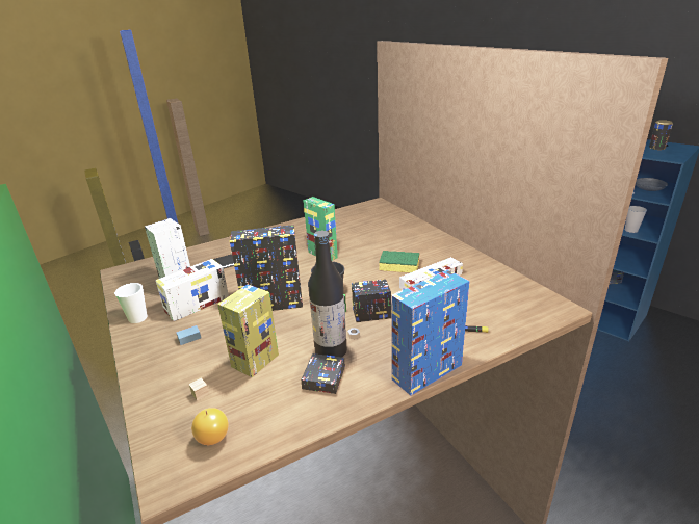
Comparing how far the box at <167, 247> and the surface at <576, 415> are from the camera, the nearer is the box at <167, 247>.
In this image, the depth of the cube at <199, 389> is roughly 96 centimeters.
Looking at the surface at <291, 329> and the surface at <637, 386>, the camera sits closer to the surface at <291, 329>.
